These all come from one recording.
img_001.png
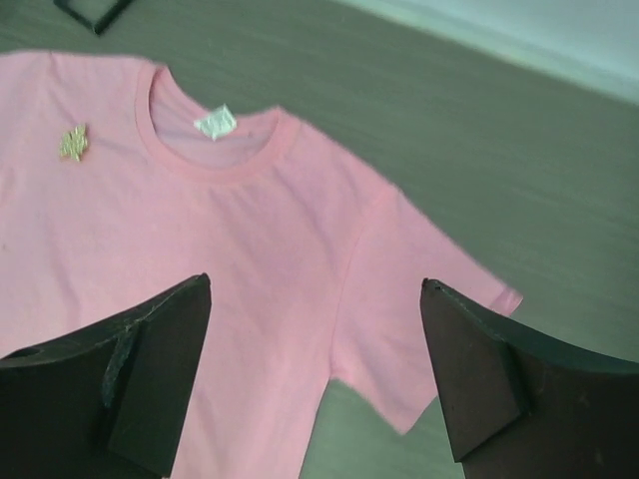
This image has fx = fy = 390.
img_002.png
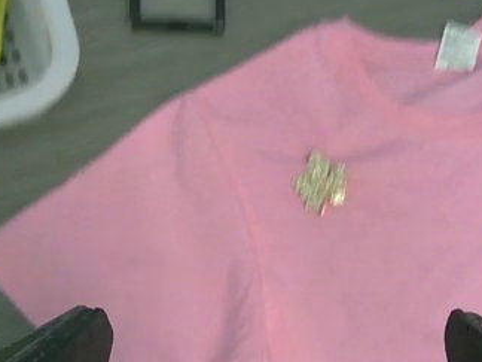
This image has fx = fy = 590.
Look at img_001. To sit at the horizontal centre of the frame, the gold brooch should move right.
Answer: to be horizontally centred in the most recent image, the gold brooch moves left.
